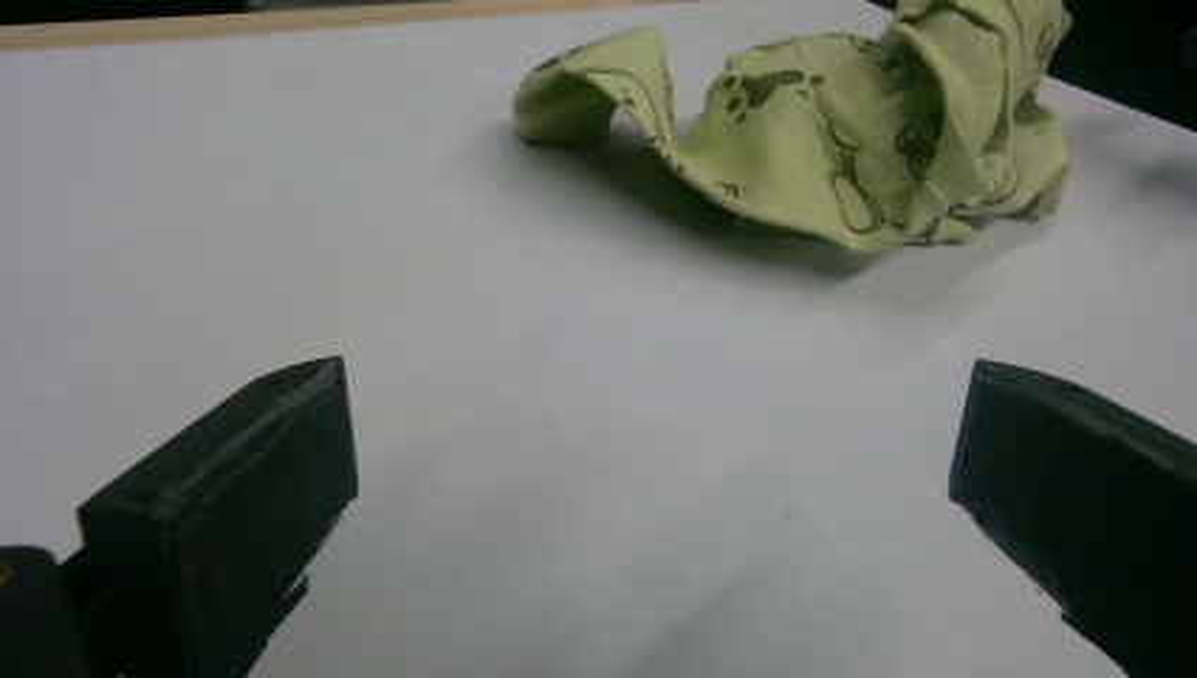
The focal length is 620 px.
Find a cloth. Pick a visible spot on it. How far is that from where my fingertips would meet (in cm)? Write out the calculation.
Where the fingertips would meet: at (650, 380), depth ≈ 11.4 cm
Cloth: at (831, 139), depth ≈ 26.2 cm
Ahead = object depth - fingertip depth = 26.2 - 11.4 = 14.8 cm
Right of the fingertips ≈ 9.0 cm
Down from the fingertips ≈ -9.3 cm
Total distance = √(ahead² + right² + down²) = √(14.8² + 9.0² + (-9.3)²) = 19.7 cm
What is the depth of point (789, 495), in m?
0.18
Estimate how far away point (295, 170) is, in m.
0.26
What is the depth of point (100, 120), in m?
0.26
